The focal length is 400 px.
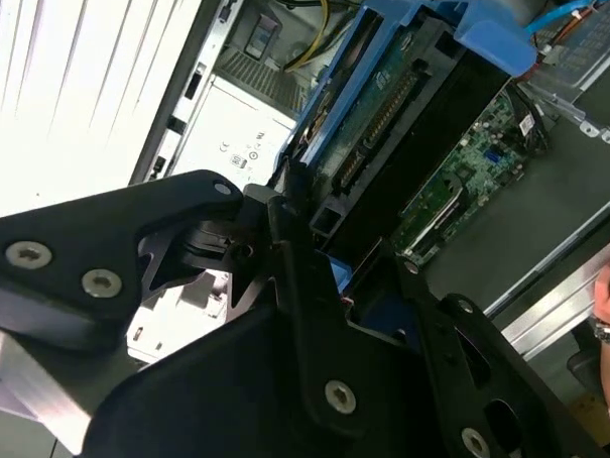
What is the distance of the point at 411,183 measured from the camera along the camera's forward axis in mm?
122

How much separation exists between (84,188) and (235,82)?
1.083 feet

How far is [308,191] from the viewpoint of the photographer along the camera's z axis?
0.469 feet

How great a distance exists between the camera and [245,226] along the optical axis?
11.2cm

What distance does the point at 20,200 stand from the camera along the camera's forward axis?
0.52m

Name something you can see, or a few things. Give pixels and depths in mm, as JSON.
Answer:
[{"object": "blue-framed disk", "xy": [385, 104], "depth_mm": 116}]

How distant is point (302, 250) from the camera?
96 mm

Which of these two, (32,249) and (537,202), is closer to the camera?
(32,249)

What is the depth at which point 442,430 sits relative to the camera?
0.07m

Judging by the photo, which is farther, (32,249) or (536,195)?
(536,195)

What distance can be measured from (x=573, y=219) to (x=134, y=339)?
25.04 inches

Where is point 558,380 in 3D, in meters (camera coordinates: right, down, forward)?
(1.233, 0.740, 1.946)

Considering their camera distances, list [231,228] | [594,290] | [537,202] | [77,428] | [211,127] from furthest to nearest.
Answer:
[594,290] > [537,202] > [211,127] > [231,228] > [77,428]

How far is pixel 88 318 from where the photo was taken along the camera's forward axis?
62 mm

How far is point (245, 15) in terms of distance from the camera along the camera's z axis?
256mm

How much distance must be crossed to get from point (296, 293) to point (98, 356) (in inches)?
1.45

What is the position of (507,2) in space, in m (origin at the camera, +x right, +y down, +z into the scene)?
(0.198, -0.222, 0.385)

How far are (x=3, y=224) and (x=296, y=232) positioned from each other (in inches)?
2.43
